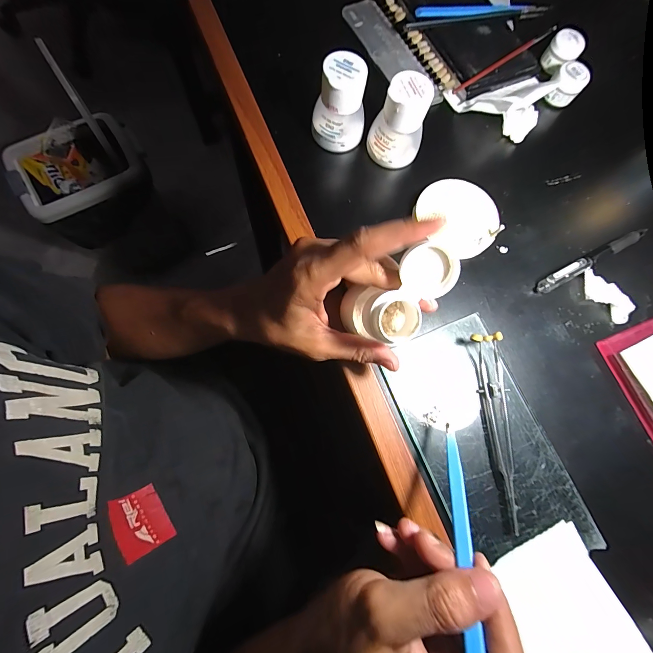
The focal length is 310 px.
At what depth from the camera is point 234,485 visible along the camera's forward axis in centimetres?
34.1

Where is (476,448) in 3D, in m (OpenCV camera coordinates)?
(0.118, 0.096, 0.247)

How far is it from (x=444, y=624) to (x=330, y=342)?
164 mm

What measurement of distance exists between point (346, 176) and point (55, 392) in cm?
31.9

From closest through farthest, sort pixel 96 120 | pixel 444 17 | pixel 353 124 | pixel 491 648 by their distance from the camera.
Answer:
1. pixel 491 648
2. pixel 353 124
3. pixel 444 17
4. pixel 96 120

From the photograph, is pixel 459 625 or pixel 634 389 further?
pixel 634 389

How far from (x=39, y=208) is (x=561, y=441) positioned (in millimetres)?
1038

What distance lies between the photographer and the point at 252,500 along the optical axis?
0.36m

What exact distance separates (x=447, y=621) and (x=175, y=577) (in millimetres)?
212

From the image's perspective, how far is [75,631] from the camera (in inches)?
6.75

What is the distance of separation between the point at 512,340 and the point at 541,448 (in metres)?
0.09

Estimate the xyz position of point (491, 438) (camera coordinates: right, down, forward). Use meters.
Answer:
(0.131, 0.090, 0.250)

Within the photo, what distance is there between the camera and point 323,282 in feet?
0.64

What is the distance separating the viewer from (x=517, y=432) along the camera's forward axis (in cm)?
25.4

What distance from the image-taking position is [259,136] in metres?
0.30

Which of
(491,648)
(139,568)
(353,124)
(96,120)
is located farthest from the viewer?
(96,120)

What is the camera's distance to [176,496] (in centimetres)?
28.5

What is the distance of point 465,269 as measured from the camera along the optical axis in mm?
289

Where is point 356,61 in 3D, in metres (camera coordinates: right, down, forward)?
(0.025, -0.217, 0.257)

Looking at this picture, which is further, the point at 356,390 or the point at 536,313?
the point at 536,313

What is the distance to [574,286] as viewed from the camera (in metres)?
0.29

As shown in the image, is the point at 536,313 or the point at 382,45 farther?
the point at 382,45

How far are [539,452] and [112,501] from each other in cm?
34.1
